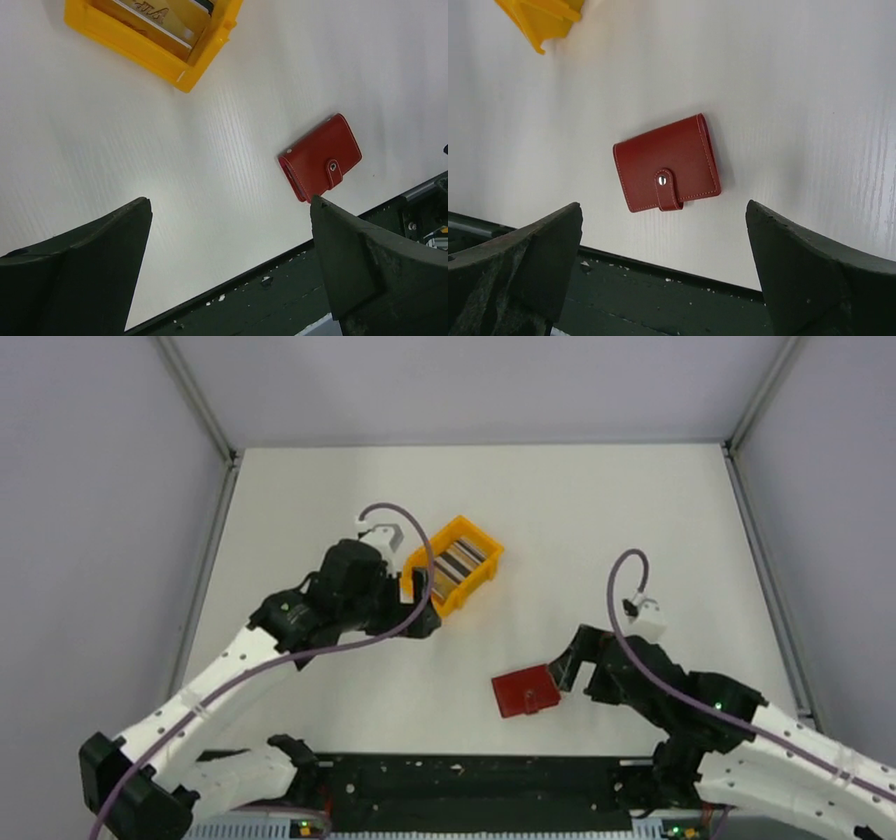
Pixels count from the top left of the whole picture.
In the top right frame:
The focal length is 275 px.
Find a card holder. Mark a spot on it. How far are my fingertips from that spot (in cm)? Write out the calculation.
Where the fingertips would meet: pixel (665, 207), depth ≈ 14.9 cm
Card holder: pixel (667, 172), depth ≈ 26.0 cm
Forward = object depth - fingertip depth = 26.0 - 14.9 = 11.1 cm
Right of the fingertips ≈ -0.1 cm
Down from the fingertips ≈ -1.8 cm
Distance = √(forward² + right² + down²) = √(11.1² + (-0.1)² + (-1.8)²) = 11.2 cm
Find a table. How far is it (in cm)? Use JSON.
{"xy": [784, 84], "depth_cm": 22.3}
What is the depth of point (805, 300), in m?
0.09
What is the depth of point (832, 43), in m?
0.20
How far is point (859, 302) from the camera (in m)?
0.06
